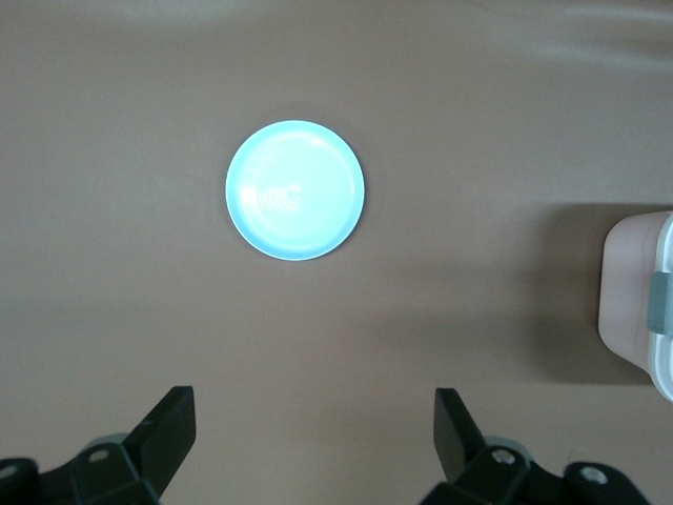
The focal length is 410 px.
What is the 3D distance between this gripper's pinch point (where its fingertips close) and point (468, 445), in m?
0.068

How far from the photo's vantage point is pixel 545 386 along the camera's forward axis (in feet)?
1.910

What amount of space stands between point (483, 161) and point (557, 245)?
6.23 inches

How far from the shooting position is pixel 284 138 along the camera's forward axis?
0.543 m

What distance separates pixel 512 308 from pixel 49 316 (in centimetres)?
65.6

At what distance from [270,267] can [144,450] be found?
458mm

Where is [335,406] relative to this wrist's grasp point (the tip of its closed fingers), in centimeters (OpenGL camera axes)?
(0.5, -15.2, -42.0)

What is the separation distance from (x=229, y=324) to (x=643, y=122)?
25.02 inches

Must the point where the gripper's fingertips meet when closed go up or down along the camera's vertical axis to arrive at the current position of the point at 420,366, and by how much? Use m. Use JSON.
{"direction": "down", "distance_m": 0.094}

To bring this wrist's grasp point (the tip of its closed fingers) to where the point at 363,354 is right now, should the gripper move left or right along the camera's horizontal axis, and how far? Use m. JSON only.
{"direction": "right", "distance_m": 0.044}

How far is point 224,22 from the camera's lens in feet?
1.784

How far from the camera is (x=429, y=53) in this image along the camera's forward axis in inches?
21.51

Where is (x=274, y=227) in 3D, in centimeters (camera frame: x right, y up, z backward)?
(-8.9, 4.0, -55.8)

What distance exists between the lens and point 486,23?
1.781 ft

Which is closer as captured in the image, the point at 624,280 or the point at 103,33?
the point at 624,280

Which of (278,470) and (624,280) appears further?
(278,470)

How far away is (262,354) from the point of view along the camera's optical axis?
0.578 metres

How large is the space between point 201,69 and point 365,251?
13.09 inches

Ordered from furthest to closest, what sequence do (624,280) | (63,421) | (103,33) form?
(63,421)
(103,33)
(624,280)

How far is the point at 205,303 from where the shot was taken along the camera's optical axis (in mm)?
572

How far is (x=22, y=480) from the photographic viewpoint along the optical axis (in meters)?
0.095

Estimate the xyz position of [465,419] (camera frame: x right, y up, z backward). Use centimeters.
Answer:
(3.9, -5.1, -12.6)

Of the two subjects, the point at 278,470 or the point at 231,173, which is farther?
the point at 278,470

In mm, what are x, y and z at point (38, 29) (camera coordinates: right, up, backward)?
(-405, 305, -545)

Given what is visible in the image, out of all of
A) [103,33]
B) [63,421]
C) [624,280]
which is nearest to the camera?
[624,280]

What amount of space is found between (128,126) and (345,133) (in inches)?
11.68

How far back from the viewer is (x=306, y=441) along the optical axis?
1.929 feet
